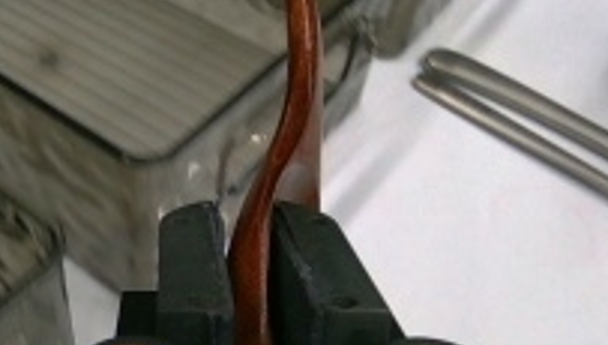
Q1. Along the viewing direction, how far away is point 486,130? In meters, please. No need to be exact.
A1. About 0.31 m.

Q2. Tell which is farther away: the bins near 46,112 or point 130,127.
A2. Point 130,127.

Q3. Along the viewing direction, how far away is point 531,238? In meters, please. No need to be exact.
A3. About 0.27 m.

Q4. Between point 504,340 and the bins near 46,112, what's the distance? In meters, please. No need to be exact.
A4. About 0.17 m.

Q5. the depth at point 510,10? In meters, please. No need to be exact.
A5. About 0.38 m.

Q6. Can you tell if point 492,76 is closer to the camera than point 504,340? True or false?
A6. False.

Q7. How much distance separates the camera from point 163,130? In meters, please. No need to be exact.
A7. About 0.28 m.

